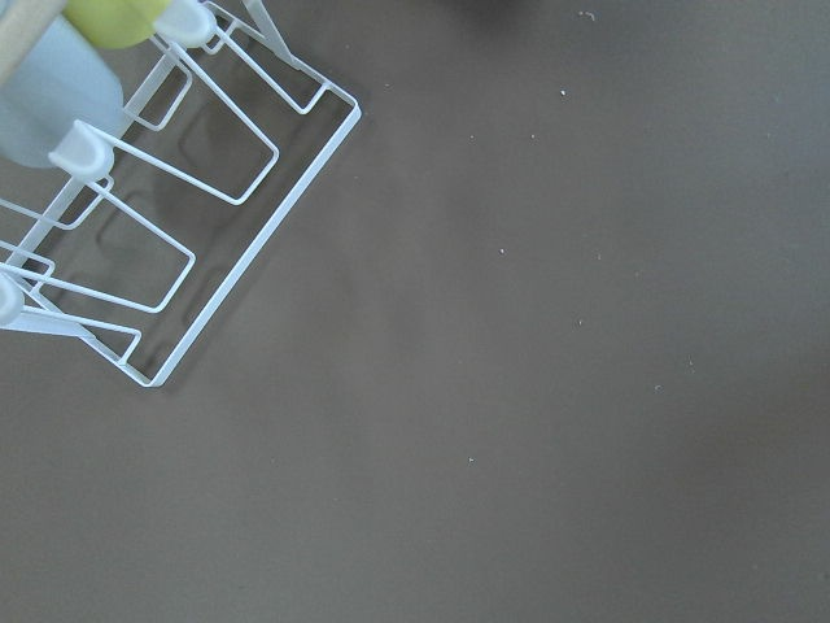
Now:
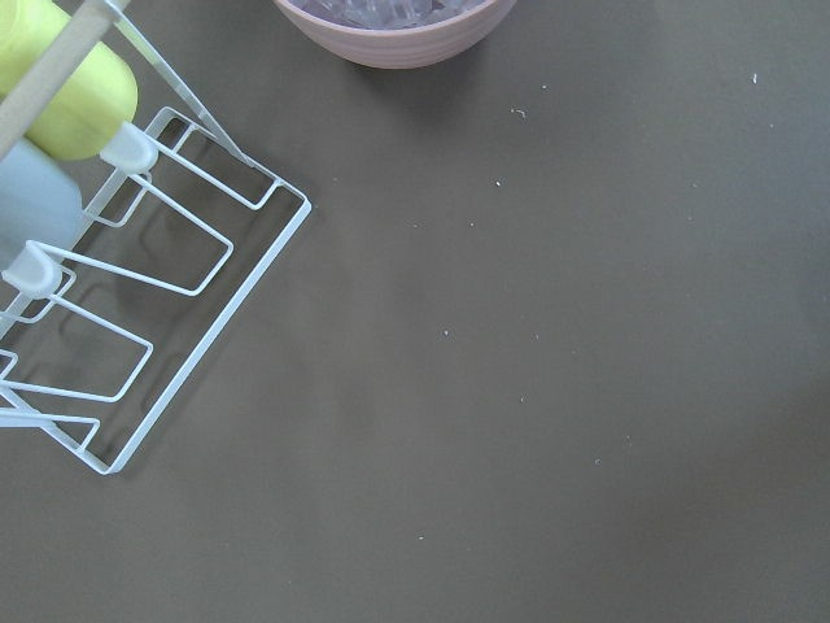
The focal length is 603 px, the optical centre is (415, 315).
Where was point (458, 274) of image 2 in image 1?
[517, 189]
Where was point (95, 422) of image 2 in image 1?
[136, 333]
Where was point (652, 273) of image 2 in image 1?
[726, 193]
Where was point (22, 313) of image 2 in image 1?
[61, 216]
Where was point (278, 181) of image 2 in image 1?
[326, 84]
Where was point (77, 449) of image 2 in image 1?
[118, 361]
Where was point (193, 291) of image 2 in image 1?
[237, 199]
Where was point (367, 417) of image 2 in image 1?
[417, 336]
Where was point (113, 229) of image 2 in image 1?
[152, 132]
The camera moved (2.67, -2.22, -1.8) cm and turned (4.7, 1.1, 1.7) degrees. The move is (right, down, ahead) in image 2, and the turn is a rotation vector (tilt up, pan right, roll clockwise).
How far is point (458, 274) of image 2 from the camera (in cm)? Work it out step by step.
Match in image 1: (517, 189)
Lens distortion: small
Corrected for the turn = (517, 189) rotated by (-4.7, -1.1, -1.7) degrees = (501, 237)
Parallax in x = 501 - 458 = 43 px
Pixels from centre = 501 - 415 = 86 px
Depth = (focal length · move right - pixels from centre · move ahead) / parallax = (603 · 2.67 - 86 · (-1.8)) / 43 = (1610.01 - (-154.8)) / 43 = 1764.81 / 43 = 41.0 cm
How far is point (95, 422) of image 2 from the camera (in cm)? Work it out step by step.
Match in image 1: (136, 333)
Lens distortion: small
Corrected for the turn = (136, 333) rotated by (-4.7, -1.1, -1.7) degrees = (121, 392)
Parallax in y = 392 - 422 = -30 px
Pixels from centre = 392 - 315 = 77 px
Depth = (focal length · move down - pixels from centre · move ahead) / parallax = (603 · (-2.22) - 77 · (-1.8)) / (-30) = (-1338.66 - (-138.6)) / (-30) = -1200.06 / (-30) = 40.0 cm
